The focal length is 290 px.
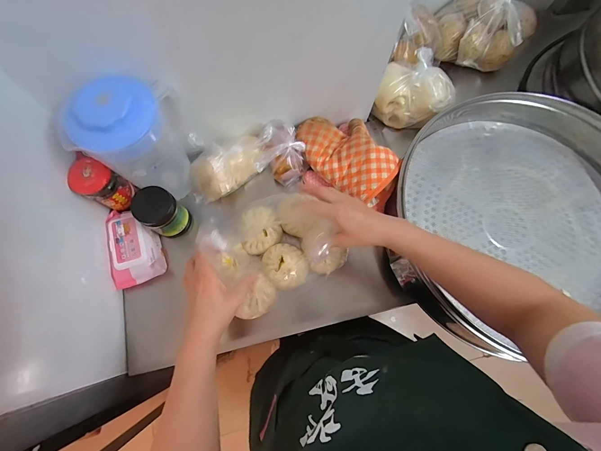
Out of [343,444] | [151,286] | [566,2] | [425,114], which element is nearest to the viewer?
[343,444]

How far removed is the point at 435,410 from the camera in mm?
215

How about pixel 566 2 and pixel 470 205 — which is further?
pixel 566 2

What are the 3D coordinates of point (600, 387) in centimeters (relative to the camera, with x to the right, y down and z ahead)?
(23.7, 12.8, 22.5)

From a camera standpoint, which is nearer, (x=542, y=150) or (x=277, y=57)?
(x=277, y=57)

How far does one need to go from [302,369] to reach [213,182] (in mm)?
366

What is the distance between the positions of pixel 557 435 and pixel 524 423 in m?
0.016

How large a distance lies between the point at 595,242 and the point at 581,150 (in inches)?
8.20

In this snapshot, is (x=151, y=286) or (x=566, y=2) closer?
(x=151, y=286)

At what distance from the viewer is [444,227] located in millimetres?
596

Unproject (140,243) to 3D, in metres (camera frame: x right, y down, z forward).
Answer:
(-0.297, 0.034, 0.529)

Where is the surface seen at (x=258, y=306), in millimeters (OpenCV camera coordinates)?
(-73, 142, 497)

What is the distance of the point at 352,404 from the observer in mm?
254

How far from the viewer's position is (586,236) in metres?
0.590

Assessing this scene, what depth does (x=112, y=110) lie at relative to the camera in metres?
0.387

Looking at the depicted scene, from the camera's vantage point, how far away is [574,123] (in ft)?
2.010

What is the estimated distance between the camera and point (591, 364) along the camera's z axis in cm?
23.7

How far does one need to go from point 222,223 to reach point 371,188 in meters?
0.338

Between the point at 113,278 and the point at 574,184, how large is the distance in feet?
3.204

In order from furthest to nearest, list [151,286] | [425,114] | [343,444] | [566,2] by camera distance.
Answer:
[566,2] → [425,114] → [151,286] → [343,444]

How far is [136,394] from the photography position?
1.604 feet

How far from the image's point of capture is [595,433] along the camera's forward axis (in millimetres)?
193

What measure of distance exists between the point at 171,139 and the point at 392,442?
557 mm
